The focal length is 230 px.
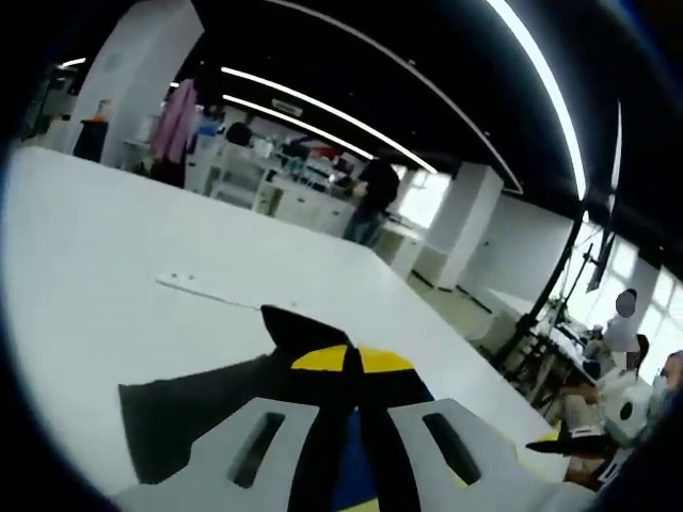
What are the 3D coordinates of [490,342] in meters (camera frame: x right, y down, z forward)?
(1.552, 1.031, 2.032)

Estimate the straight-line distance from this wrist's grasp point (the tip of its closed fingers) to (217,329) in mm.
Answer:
237

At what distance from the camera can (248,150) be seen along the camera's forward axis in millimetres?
1824

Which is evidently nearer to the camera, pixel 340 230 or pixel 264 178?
pixel 264 178

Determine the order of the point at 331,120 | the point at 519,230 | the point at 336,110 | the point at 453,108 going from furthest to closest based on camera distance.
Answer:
the point at 331,120 > the point at 336,110 > the point at 519,230 > the point at 453,108

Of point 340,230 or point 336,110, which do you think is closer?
point 340,230

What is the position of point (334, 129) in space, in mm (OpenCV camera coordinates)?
(-469, -3398, 5728)

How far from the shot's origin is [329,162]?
18.447ft

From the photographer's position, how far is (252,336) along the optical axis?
28.6cm

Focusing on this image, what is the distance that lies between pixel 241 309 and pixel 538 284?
480.2cm

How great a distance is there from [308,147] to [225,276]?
5.961m

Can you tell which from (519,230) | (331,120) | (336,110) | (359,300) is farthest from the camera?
(331,120)

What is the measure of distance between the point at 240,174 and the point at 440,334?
205.2 cm

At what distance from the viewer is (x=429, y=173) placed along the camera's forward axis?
5563mm

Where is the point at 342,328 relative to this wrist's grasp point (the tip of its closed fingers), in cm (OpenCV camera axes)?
(-1.5, 9.5, 28.5)

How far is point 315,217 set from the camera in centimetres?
232.8

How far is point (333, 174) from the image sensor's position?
546.1 centimetres

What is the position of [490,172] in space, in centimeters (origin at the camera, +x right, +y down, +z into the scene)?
(279.1, -157.1, 373.9)

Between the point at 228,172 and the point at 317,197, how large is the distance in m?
0.959

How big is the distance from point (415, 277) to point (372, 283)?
3.646 m

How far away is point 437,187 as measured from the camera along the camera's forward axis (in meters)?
5.282

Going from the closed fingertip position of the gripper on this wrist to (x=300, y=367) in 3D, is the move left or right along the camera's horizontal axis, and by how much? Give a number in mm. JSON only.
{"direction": "left", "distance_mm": 19}

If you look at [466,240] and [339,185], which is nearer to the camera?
[466,240]

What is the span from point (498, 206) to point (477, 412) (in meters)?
5.397

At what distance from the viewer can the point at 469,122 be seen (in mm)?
2613

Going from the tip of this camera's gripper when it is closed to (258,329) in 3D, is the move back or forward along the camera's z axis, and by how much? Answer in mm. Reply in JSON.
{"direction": "forward", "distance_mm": 182}

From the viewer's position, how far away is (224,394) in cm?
17.5
